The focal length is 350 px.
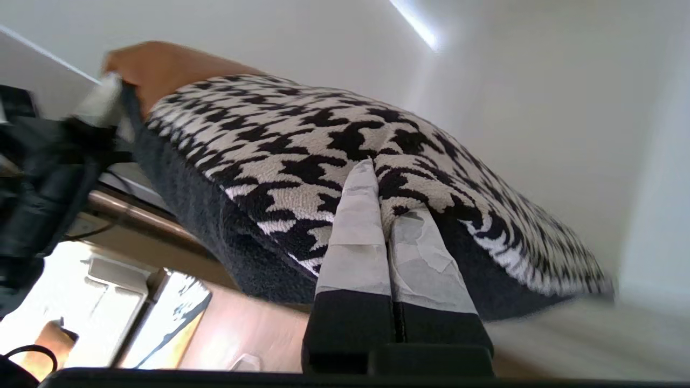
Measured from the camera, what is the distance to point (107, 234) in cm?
61.1

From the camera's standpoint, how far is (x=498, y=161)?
0.535 meters

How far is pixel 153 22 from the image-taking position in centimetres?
51.8

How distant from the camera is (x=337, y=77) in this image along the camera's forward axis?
0.685 metres
